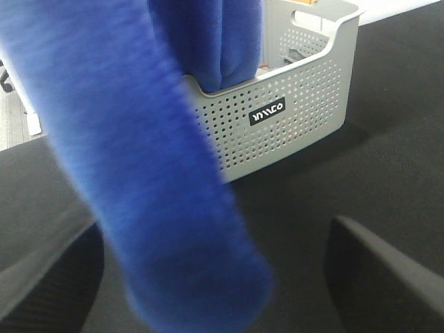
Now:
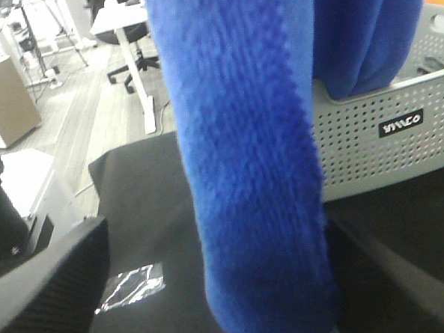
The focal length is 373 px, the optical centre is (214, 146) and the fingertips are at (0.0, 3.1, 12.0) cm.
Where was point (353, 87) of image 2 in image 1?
[221, 81]
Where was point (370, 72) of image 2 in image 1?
[231, 68]
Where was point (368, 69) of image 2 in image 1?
[228, 66]
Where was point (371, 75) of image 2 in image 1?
[233, 71]
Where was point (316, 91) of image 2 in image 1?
[189, 87]
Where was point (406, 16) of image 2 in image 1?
[249, 18]
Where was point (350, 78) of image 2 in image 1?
[215, 74]
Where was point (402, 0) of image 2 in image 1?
[241, 5]
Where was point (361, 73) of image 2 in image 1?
[223, 69]
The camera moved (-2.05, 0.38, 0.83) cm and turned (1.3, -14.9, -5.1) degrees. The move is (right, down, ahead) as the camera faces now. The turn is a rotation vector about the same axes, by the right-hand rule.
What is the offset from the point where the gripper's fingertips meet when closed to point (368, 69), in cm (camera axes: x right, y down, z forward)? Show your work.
In image 1: (228, 66)
Lens distortion: small, but there's too little parallax to triangulate reliably
Depth by eye ≈ 31.0 cm
Right of the camera ≈ 12.6 cm
Down from the camera ≈ -6.3 cm
From the fingertips = (right, down, depth) − fingertips = (12.6, -6.3, 31.0) − (0.0, 3.1, 12.0) = (12.6, -9.4, 19.0) cm
Would the fingertips close on that exact spot? no
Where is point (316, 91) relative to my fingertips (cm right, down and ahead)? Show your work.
In image 1: (189, 87)
Lens distortion: small
With the camera's turn undone = (189, 87) rotated by (-1.3, 14.9, 5.1) degrees = (292, 97)
Disparity in x = 292 − 316 = -24 px
Pixels from centre = 292 − 214 = 78 px
Depth = (focal length × move right − pixels from centre × move ahead) / disparity = (373 × (-2.05) − 78 × 0.83) / (-24) = (-764.65 − 64.74) / (-24) = -829.39 / (-24) = 34.6 cm
Right of the camera = (x − centre x) × depth / focal length = (316 − 214) × 34.6 / 373 = 9.5 cm
Down from the camera = (y − centre y) × depth / focal length = (91 − 146) × 34.6 / 373 = -5.1 cm
From the fingertips = (right, down, depth) − fingertips = (9.5, -5.1, 34.6) − (0.0, 3.1, 12.0) = (9.5, -8.2, 22.6) cm
Would the fingertips close on that exact spot? no
